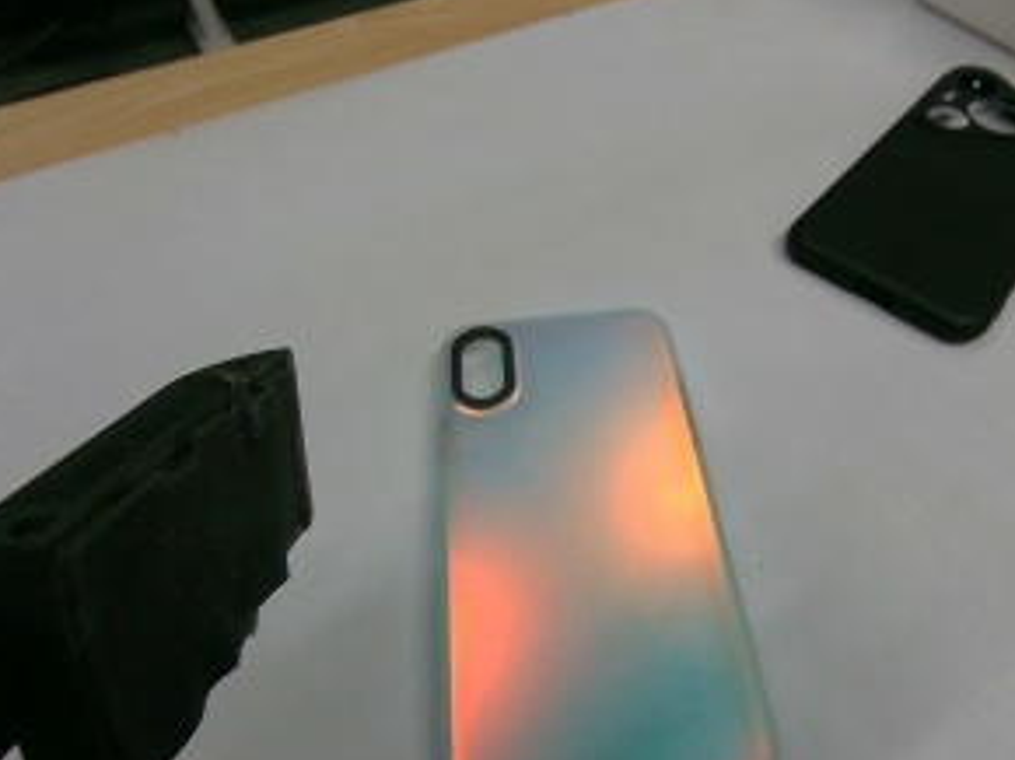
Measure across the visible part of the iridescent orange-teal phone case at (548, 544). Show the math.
Real span ≈ 7.7 cm
Edge pixels: (430, 547), (717, 540)
Span in the image = √((717 - 430)² + (547 - 540)²) = 287 px
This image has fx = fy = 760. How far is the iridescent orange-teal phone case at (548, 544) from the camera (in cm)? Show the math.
Distance = focal length · real span / span in the image = 760 · 7.7 / 287 = 20.4 cm
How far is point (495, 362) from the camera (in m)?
0.235
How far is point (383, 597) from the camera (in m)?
0.197
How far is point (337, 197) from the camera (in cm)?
29.8
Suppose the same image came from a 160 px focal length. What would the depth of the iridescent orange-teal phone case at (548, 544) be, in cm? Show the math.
Distance = focal length · real span / span in the image = 160 · 7.7 / 287 = 4.3 cm
